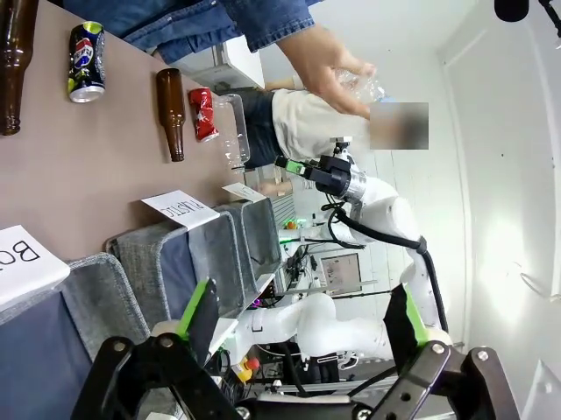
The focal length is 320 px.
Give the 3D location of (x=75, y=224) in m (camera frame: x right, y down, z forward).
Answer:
(-0.272, 0.013, 0.363)

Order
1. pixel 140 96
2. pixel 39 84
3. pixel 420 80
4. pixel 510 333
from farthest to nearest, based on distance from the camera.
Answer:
pixel 420 80
pixel 510 333
pixel 140 96
pixel 39 84

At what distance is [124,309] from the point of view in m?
0.330

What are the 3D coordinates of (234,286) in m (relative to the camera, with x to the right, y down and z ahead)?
(-0.100, 0.157, 0.677)

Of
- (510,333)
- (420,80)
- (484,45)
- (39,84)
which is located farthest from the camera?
(420,80)

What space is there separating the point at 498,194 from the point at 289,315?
2.526m

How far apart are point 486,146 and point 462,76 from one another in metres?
0.779

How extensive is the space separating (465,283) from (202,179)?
3712 millimetres

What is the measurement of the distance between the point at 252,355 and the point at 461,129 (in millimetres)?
3188

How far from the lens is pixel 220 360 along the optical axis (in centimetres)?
88.2

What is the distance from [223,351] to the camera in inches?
36.03

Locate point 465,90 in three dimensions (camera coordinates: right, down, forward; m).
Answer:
(1.867, -1.252, 2.653)

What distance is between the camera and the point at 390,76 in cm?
319.0

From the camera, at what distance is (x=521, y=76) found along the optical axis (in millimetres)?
1649

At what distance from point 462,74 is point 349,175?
9.358 feet

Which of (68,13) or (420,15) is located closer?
(68,13)

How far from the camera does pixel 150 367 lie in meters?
0.086

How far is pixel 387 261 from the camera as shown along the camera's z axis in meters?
3.348

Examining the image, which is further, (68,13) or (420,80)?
(420,80)

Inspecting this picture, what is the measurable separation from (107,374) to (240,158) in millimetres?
1040

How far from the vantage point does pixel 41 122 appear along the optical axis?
30.9 cm

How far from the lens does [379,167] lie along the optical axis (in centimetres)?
339.9
